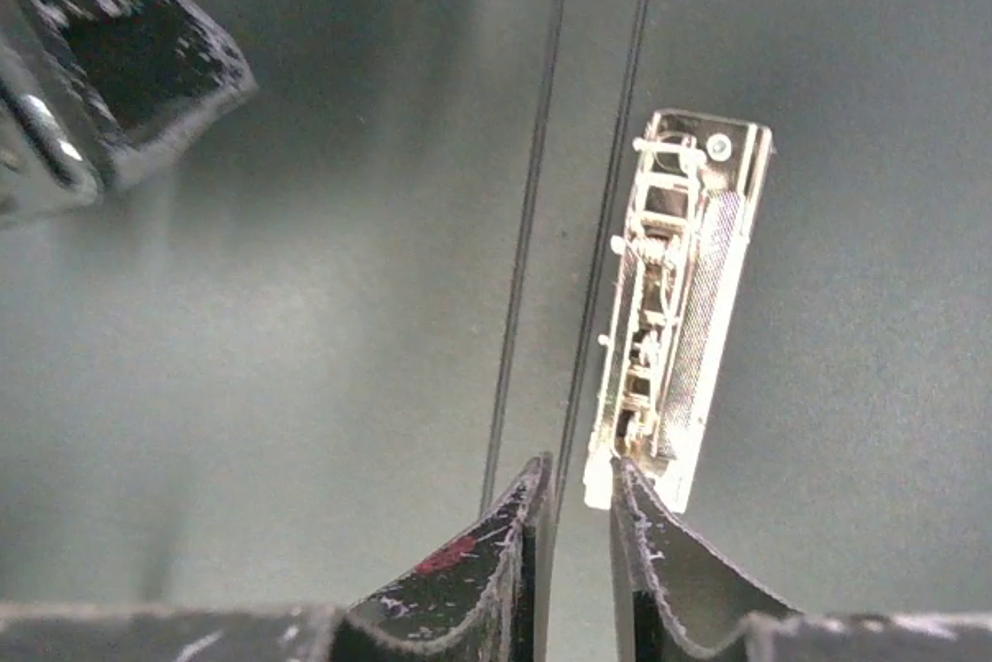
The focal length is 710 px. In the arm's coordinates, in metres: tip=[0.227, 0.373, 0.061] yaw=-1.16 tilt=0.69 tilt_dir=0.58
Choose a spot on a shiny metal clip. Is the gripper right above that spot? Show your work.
Shiny metal clip: pixel (703, 153)
Where the gripper would land: (605, 419)
Error right in the image: about 0.024 m
Error up in the image: about 0.067 m
Image right, in the arm's axes = (cos(yaw), sin(yaw)) = (cos(-1.16), sin(-1.16)) = (0.399, -0.917)
Image up, in the arm's axes = (-sin(yaw), cos(yaw)) = (0.917, 0.399)
Move = error right * image right + error up * image up = 0.024 * (0.399, -0.917) + 0.067 * (0.917, 0.399) = (0.071, 0.005) m
Goal = tip + move = (0.227, 0.373) + (0.071, 0.005) = (0.298, 0.378) m
Length of the move = sqrt(0.071^2 + 0.005^2) = 0.071 m
Lined up (within 0.02 m)? 0.071 >= 0.02, so no
